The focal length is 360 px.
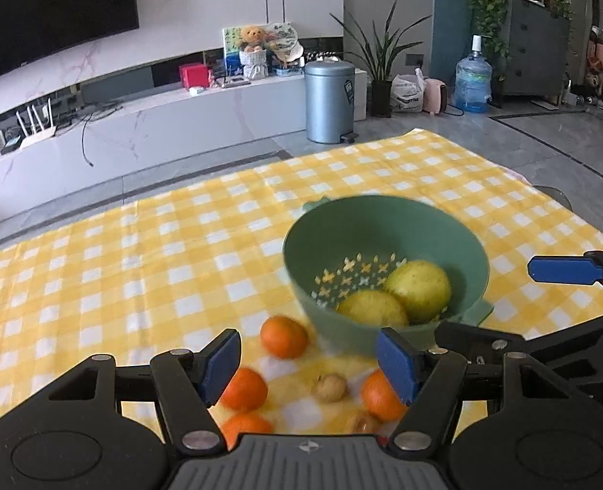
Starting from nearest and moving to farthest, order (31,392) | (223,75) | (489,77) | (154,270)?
(31,392)
(154,270)
(223,75)
(489,77)

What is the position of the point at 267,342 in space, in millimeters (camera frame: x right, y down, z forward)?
(-31, 87, 313)

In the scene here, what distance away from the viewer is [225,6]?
1.575 metres

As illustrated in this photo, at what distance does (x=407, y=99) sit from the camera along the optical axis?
6.876ft

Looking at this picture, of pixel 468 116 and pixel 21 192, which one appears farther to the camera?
pixel 468 116

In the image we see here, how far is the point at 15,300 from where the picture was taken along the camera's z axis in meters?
0.391

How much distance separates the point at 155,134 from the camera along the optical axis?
157.2 centimetres

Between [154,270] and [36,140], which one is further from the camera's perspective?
[36,140]

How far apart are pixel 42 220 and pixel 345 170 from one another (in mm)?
1455

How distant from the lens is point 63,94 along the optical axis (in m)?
1.437

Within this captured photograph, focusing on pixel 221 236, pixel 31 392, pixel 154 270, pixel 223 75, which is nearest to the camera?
pixel 31 392

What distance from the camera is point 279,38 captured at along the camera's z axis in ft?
5.782

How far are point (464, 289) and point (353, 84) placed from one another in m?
1.550

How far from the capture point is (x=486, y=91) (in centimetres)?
218.3

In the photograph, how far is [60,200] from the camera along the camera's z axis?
4.832ft

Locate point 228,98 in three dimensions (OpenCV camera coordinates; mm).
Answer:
(-359, -718, 1645)

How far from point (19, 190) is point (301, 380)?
5.769 feet

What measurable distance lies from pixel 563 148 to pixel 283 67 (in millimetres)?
1859

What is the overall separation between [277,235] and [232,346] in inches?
14.00

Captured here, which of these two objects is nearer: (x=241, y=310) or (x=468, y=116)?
(x=241, y=310)

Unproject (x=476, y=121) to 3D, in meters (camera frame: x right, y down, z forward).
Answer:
(1.169, -0.836, 2.119)

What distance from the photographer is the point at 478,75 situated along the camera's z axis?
6.877ft

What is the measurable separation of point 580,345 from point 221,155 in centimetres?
174.7
